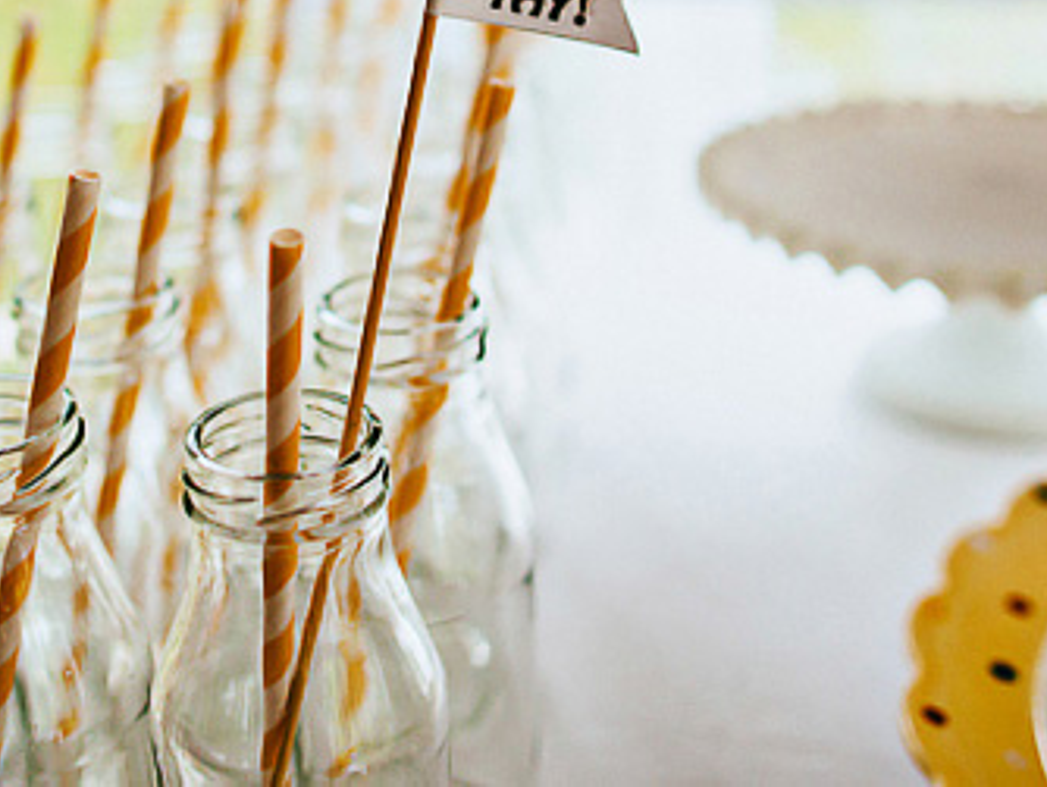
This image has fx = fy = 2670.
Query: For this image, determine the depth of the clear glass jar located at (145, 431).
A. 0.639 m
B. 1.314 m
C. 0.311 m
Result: A
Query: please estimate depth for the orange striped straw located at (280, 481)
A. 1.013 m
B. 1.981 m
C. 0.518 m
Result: C
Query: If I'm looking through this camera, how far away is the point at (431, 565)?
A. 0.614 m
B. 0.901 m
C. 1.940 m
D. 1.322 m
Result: A
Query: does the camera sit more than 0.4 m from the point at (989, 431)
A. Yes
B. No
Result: A
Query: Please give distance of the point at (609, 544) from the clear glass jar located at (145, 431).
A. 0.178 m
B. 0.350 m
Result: A
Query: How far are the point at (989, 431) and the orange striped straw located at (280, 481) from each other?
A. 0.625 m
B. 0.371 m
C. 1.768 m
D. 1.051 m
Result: B
